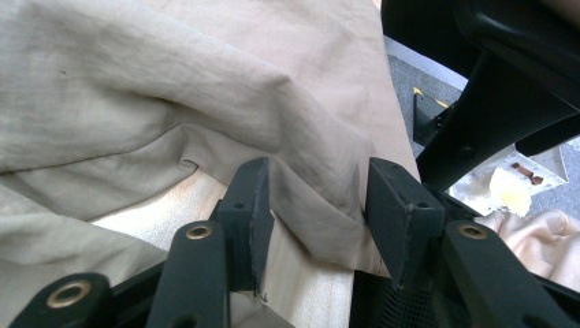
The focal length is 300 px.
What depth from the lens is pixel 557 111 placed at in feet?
0.745

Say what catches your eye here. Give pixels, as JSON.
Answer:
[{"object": "shorts", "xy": [170, 103]}]

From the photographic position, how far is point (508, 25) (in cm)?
19.0

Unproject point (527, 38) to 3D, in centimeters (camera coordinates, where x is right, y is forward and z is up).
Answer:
(15.4, 19.1, 8.2)

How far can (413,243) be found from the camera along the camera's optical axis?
0.234 feet

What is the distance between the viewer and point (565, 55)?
7.58 inches

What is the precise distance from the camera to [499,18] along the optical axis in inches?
7.55

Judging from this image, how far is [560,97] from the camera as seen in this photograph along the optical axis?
0.210m

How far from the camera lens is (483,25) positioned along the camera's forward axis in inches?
7.51

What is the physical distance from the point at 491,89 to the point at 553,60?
46 millimetres

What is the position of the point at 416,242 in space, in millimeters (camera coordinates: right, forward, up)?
(30, 71, -19)

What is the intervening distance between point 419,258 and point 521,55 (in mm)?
201

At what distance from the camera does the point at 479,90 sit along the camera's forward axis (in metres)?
0.246

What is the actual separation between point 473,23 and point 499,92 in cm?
7.5
